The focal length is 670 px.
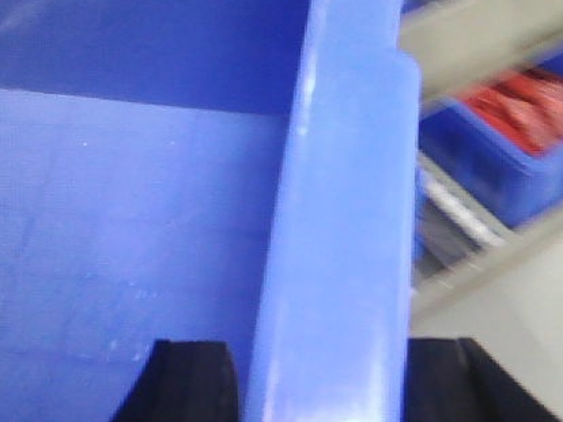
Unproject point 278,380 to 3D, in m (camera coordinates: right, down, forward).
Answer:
(0.000, 0.025, 0.101)

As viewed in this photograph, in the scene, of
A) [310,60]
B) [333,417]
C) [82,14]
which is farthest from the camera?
[82,14]

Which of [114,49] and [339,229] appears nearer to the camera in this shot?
[339,229]

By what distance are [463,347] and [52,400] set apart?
20.2 centimetres

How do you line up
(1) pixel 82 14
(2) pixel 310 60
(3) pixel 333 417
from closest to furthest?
(3) pixel 333 417 → (2) pixel 310 60 → (1) pixel 82 14

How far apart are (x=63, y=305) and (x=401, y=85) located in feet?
0.640

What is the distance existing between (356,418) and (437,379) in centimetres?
1.4

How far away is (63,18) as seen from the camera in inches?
11.14

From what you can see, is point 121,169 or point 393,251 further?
point 121,169

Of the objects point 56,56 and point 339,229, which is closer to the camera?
point 339,229

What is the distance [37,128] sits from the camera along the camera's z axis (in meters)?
0.322

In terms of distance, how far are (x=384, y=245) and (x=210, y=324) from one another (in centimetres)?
17.0

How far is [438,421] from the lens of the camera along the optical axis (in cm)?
9.1

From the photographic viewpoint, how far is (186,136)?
318mm

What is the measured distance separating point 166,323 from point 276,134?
105 millimetres

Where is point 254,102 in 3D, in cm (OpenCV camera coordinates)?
(-1.2, -4.9, 30.7)

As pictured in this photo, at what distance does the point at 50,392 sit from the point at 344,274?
191mm

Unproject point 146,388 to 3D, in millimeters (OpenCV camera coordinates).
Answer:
(-20, 26, 99)

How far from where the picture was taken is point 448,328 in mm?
649

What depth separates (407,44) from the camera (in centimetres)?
45.5

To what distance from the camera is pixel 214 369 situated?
0.335 ft

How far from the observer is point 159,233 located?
0.291 m

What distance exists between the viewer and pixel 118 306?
278mm
